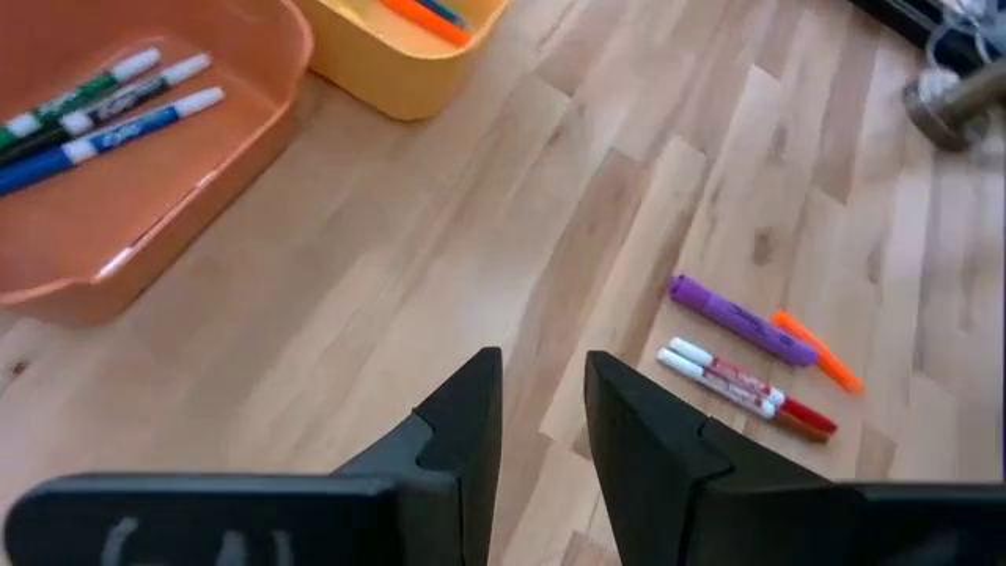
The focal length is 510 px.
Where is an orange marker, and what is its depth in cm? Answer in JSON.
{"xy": [829, 363], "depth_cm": 38.5}
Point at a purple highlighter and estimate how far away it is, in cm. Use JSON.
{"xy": [686, 291], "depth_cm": 36.3}
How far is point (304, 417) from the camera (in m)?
0.275
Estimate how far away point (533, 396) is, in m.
0.316
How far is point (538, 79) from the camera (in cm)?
41.3
